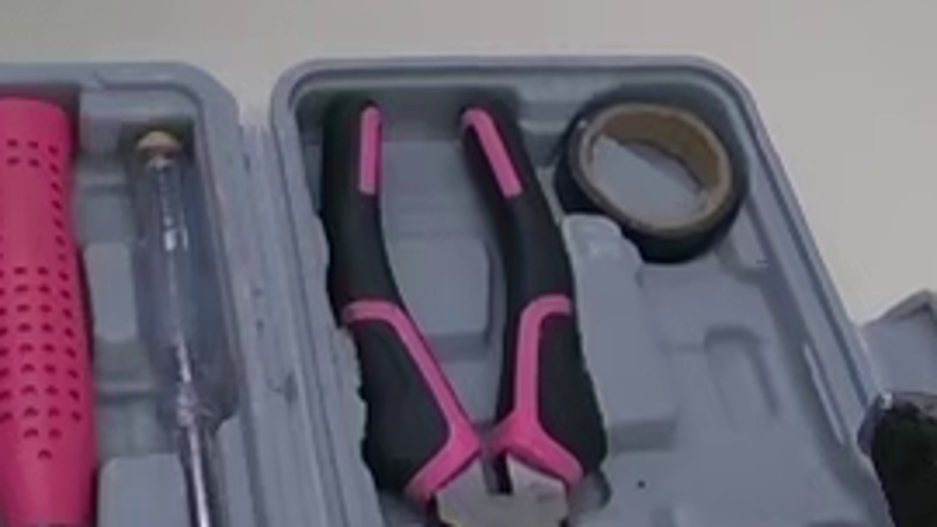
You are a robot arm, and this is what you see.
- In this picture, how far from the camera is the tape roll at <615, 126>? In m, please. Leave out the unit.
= 0.324
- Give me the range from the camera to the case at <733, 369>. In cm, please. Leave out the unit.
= 30.2
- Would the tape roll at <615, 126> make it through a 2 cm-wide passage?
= No
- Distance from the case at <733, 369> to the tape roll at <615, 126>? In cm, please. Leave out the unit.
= 6.5
